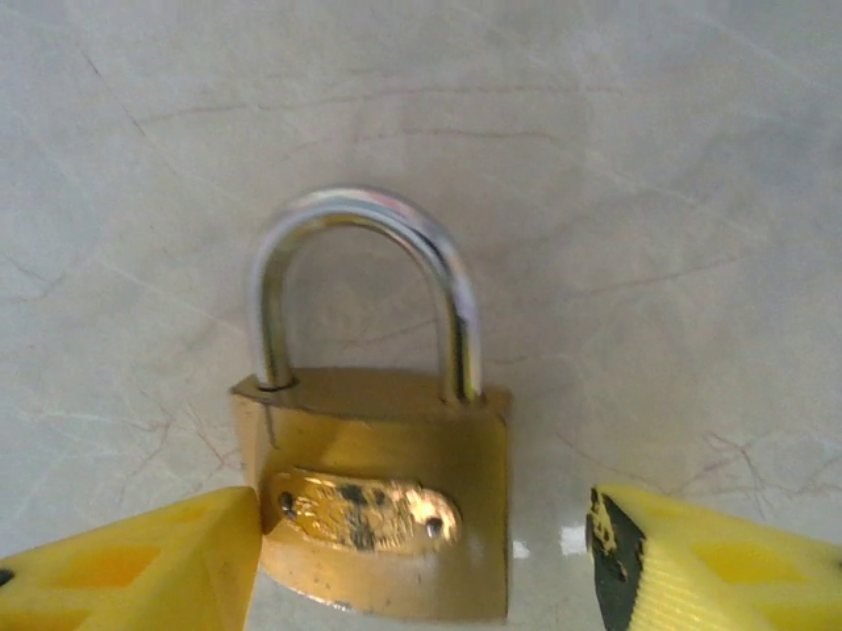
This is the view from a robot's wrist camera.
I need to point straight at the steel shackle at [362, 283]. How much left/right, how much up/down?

1.0 cm to the left and 3.9 cm up.

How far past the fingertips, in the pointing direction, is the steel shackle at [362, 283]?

1.3 cm.

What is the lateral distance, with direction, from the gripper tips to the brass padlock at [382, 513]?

0.7 cm to the left.

